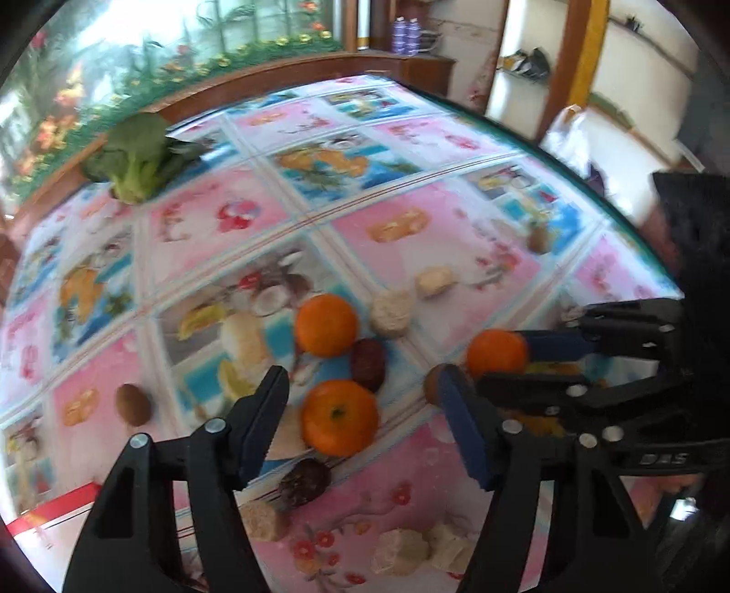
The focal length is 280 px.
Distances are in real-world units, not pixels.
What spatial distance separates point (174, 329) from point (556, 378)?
21.2cm

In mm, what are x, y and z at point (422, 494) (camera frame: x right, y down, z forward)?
(29, 93, 109)

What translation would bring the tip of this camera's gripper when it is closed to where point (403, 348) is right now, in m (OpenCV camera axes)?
(0.023, -0.009, 0.022)

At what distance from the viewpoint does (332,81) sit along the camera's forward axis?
0.41 meters

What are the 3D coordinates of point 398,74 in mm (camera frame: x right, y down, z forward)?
(176, -1105, 1029)

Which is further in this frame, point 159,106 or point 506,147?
point 159,106

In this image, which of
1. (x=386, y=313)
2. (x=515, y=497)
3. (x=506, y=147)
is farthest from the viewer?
(x=506, y=147)

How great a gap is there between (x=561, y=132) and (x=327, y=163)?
995 mm

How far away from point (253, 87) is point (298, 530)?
128.7 centimetres

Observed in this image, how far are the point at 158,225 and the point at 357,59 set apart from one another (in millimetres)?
1325

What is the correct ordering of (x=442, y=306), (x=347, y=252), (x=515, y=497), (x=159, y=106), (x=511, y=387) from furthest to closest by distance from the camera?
(x=159, y=106), (x=347, y=252), (x=442, y=306), (x=511, y=387), (x=515, y=497)

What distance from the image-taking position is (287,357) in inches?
5.81

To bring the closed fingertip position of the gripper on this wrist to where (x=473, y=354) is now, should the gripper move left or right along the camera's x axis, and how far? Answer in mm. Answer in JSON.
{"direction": "right", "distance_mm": 56}

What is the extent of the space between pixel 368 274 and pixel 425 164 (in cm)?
16.2

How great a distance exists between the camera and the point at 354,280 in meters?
0.18

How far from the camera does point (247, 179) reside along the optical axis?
242 millimetres

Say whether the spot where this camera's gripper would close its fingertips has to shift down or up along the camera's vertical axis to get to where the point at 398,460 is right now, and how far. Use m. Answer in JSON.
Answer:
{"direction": "down", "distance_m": 0.042}

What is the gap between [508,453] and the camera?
0.07 m

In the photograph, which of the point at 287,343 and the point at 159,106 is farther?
the point at 159,106

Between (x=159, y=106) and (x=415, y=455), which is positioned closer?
(x=415, y=455)

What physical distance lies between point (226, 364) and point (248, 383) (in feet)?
0.06

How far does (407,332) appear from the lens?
15.8 centimetres

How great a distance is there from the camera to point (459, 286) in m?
0.18

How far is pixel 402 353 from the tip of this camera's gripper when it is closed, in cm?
3.1

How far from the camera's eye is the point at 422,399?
137mm

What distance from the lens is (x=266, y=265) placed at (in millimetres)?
182

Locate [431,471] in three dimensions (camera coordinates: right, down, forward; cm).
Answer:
(3.4, 8.3, 11.6)
